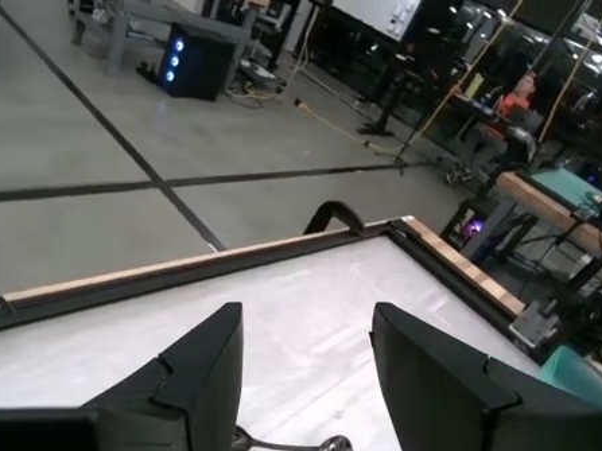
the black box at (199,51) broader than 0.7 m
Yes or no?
No
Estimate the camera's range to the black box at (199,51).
The black box at (199,51) sits about 3.331 m away.
